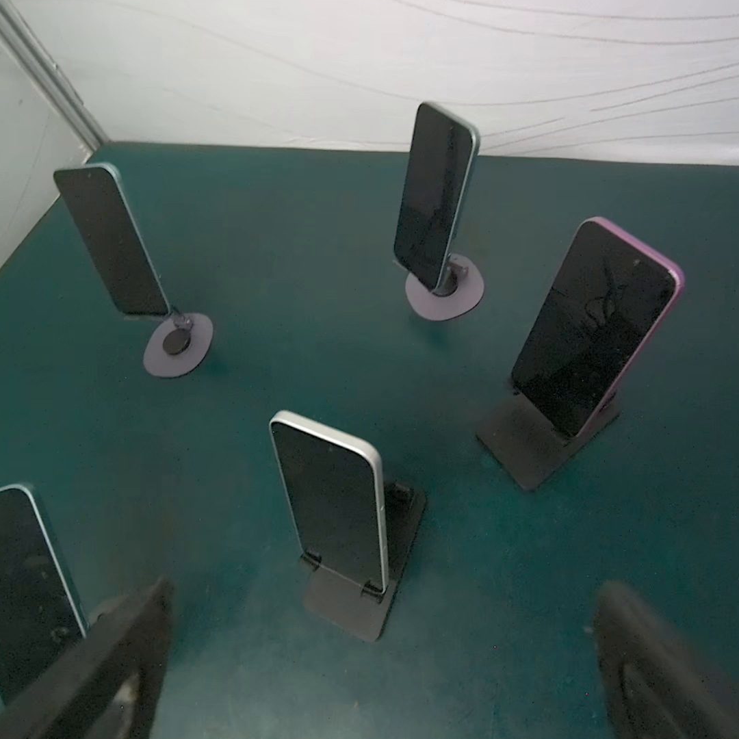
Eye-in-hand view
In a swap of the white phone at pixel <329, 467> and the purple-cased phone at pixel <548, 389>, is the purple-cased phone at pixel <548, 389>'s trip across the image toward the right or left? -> left
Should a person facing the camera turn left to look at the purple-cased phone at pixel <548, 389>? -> yes
